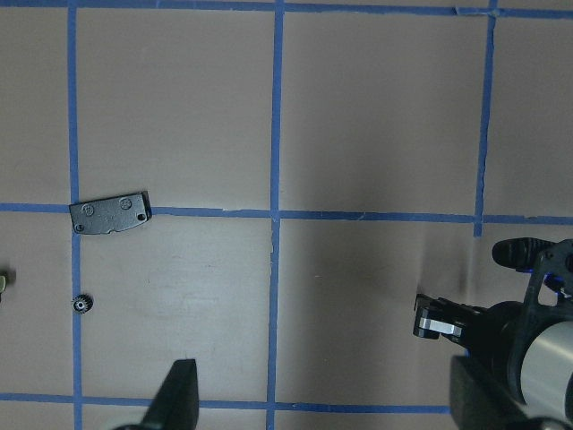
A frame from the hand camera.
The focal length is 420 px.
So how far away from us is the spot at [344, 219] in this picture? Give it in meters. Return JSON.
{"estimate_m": 0.497}
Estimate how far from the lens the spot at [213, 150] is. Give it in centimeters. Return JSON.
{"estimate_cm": 49.1}
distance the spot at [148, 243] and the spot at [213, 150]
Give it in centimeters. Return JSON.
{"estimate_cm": 13.6}
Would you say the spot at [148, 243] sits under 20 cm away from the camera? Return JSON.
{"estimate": false}
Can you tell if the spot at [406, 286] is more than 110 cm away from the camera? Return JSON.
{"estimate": false}
